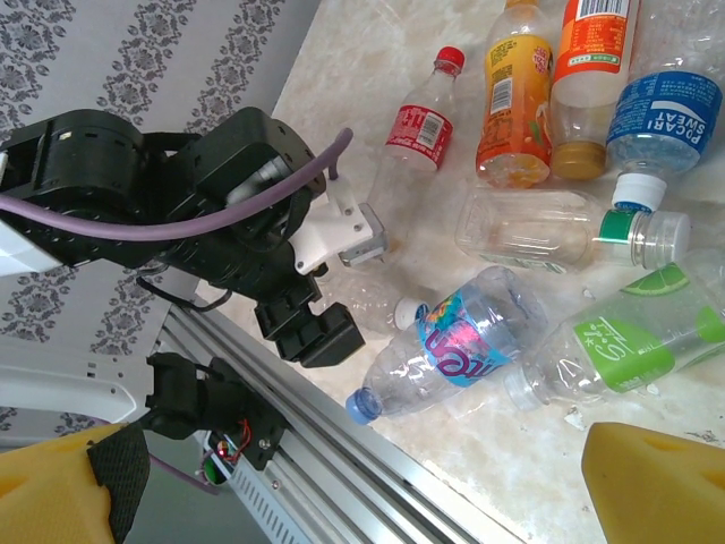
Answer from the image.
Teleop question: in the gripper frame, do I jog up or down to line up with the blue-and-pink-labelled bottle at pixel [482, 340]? Down.
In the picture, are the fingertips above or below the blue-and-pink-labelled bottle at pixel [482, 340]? Below.
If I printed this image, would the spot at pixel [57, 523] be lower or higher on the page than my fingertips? Lower.
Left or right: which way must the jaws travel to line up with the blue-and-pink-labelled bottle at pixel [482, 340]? Right.
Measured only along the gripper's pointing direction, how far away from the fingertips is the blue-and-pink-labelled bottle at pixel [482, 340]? Approx. 8.1 in.
